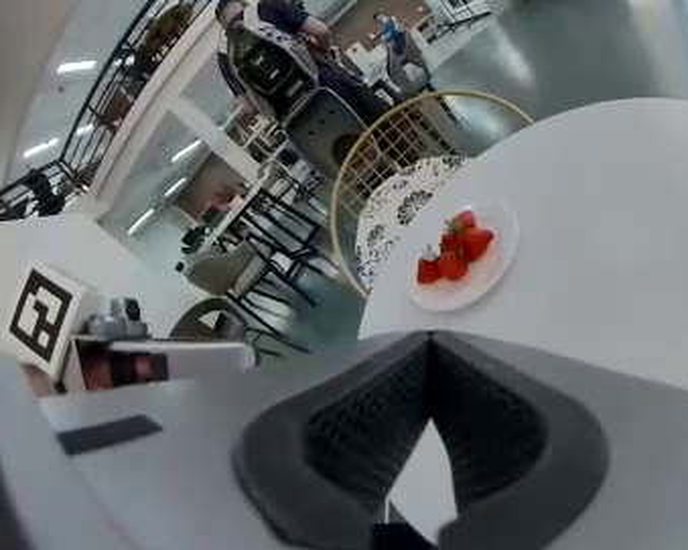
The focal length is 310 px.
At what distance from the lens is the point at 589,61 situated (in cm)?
132.0

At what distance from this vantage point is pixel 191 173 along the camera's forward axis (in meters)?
4.90

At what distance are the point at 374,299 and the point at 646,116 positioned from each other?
41.8cm

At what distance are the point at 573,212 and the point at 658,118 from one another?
5.94 inches

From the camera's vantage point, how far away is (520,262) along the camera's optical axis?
0.892 ft

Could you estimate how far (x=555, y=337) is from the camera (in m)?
0.21

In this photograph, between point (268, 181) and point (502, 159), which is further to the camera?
point (268, 181)

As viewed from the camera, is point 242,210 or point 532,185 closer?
point 532,185

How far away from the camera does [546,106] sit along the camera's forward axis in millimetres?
1540

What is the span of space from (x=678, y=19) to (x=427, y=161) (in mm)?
2235

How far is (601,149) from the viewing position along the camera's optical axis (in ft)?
0.77

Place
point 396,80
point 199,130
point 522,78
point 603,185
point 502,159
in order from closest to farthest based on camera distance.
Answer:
point 603,185 < point 502,159 < point 396,80 < point 522,78 < point 199,130

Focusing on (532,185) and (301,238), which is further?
(301,238)

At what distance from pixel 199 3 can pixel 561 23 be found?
469.3cm

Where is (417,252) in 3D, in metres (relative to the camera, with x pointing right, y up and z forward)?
(0.100, 0.029, 0.421)

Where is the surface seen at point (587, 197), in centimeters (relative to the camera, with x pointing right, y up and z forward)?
(23.7, 6.5, 23.2)

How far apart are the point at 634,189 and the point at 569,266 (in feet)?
0.33

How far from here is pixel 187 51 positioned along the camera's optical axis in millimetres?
3490

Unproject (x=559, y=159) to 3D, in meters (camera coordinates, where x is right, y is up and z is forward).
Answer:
(0.251, 0.128, 0.283)

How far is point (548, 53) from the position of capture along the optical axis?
172.9 cm

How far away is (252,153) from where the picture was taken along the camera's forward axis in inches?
171.46

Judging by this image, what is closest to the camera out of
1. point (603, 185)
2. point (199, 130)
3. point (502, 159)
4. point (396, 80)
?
point (603, 185)

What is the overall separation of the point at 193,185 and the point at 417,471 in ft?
18.40
